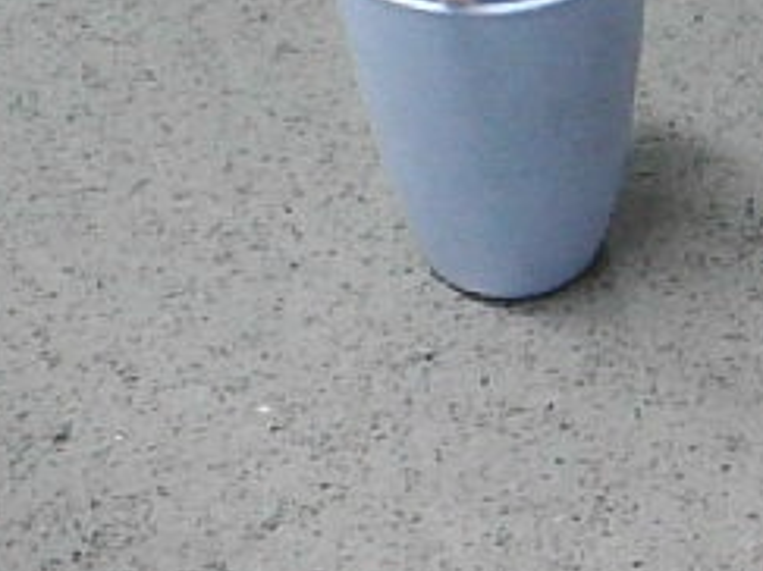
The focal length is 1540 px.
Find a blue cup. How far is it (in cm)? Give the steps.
Location: (500, 101)
Opposite edges: (348, 45), (636, 71)
Span in pixels = sqrt((636 - 348)**2 + (71 - 45)**2) = 289 px
Physical span ~ 7.0 cm
Depth = focal length * physical span / span in pixels = 1540 * 7.0 / 289 = 37.3 cm
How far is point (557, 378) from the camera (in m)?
0.417
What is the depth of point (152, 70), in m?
0.502
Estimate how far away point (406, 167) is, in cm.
39.8
